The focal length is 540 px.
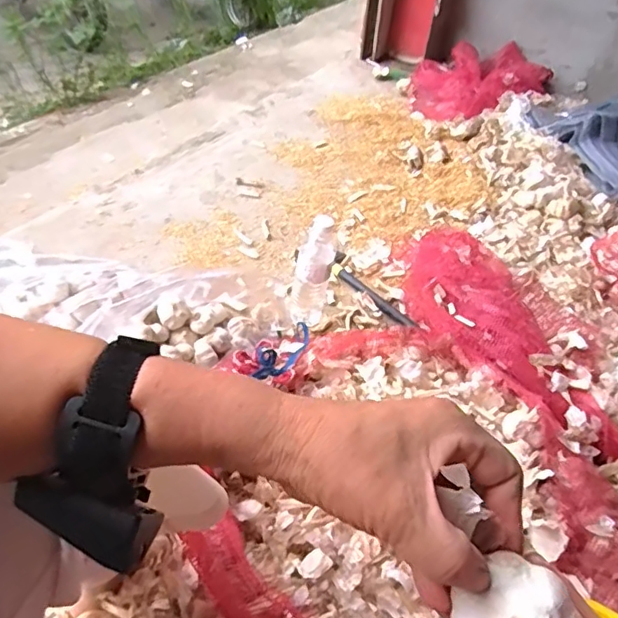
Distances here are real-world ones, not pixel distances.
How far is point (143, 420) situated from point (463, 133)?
1379mm

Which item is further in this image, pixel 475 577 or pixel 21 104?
pixel 21 104

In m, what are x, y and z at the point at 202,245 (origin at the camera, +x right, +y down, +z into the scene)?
(-0.222, -0.132, 1.129)

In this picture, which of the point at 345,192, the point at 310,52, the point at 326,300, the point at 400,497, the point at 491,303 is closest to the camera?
the point at 400,497

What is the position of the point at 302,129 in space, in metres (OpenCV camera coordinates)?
(-0.018, -0.485, 1.465)

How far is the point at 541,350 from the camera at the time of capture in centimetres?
89.8

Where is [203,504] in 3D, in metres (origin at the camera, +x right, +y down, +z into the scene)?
(-0.103, 0.192, 0.532)

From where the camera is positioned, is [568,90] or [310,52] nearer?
[568,90]

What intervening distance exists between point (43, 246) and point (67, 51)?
1.43 m

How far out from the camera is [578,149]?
1282 millimetres

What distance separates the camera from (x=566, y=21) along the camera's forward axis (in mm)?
1559

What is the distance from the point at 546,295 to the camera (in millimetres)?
1056

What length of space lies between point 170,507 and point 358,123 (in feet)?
4.06

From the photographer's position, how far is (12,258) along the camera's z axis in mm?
978

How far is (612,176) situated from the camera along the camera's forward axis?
1.23 m

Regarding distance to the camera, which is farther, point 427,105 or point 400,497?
point 427,105

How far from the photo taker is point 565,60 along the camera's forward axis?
1.61 m

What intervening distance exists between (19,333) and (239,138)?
122.7 centimetres

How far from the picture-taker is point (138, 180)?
1251 millimetres

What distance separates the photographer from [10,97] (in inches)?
85.22

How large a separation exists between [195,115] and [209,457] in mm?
1536

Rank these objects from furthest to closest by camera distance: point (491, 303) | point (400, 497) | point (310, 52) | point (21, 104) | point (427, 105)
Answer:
1. point (21, 104)
2. point (310, 52)
3. point (427, 105)
4. point (491, 303)
5. point (400, 497)

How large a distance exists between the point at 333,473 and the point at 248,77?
5.924ft
